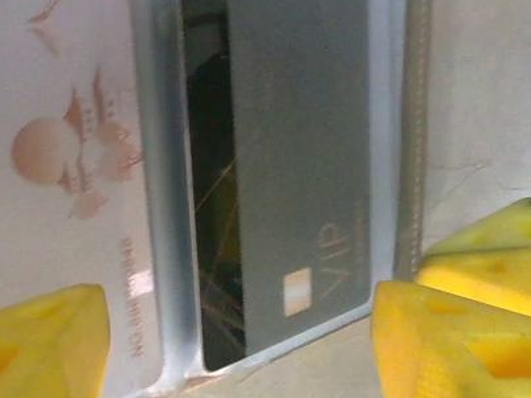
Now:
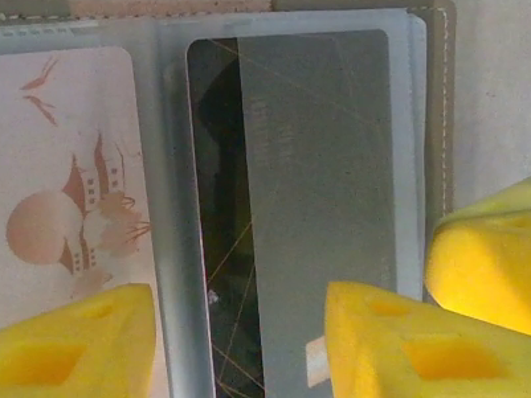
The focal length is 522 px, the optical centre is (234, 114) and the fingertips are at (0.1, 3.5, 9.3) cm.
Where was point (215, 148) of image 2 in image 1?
[204, 88]
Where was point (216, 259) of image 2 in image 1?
[203, 189]
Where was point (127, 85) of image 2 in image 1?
[124, 24]
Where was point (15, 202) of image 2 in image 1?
[19, 126]
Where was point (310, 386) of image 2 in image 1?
[287, 316]
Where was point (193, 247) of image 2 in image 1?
[182, 179]
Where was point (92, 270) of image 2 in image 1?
[88, 193]
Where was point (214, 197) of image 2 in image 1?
[203, 133]
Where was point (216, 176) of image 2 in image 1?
[205, 115]
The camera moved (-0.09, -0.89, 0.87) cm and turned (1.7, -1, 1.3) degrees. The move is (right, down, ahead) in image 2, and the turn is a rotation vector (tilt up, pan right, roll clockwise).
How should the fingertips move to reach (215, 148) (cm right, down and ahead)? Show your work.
Match in image 1: (204, 88)
Lens distortion: small
Without the rotation = (204, 88) rotated by (-1.7, 1, -1.3) degrees = (213, 104)
Disparity in y = 104 - 148 = -44 px
Pixels from centre = 104 - 114 = -10 px
Depth = (focal length * move down - pixels from centre * move ahead) / disparity = (522 * (-0.89) - (-10) * 0.87) / (-44) = (-464.58 - (-8.7)) / (-44) = -455.88 / (-44) = 10.4 cm
Right of the camera = (x - centre x) * depth / focal length = (215 - 234) * 10.4 / 522 = -0.4 cm
Down from the camera = (y - centre y) * depth / focal length = (148 - 114) * 10.4 / 522 = 0.7 cm
From the fingertips = (right, down, depth) - fingertips = (-0.4, 0.7, 10.4) - (0.1, 3.5, 9.3) = (-0.5, -2.8, 1.1) cm
Would closing now pinch that exact spot? no
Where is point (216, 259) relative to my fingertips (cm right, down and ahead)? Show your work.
Match in image 1: (203, 189)
Lens distortion: small
Without the rotation = (203, 189) rotated by (-1.7, 1, -1.3) degrees = (214, 205)
Disparity in y = 205 - 259 = -54 px
Pixels from centre = 205 - 114 = 91 px
Depth = (focal length * move down - pixels from centre * move ahead) / disparity = (522 * (-0.89) - 91 * 0.87) / (-54) = (-464.58 - 79.17) / (-54) = -543.75 / (-54) = 10.1 cm
Right of the camera = (x - centre x) * depth / focal length = (216 - 234) * 10.1 / 522 = -0.3 cm
Down from the camera = (y - centre y) * depth / focal length = (259 - 114) * 10.1 / 522 = 2.8 cm
From the fingertips = (right, down, depth) - fingertips = (-0.3, 2.8, 10.1) - (0.1, 3.5, 9.3) = (-0.4, -0.7, 0.8) cm
Would closing now pinch that exact spot? maybe
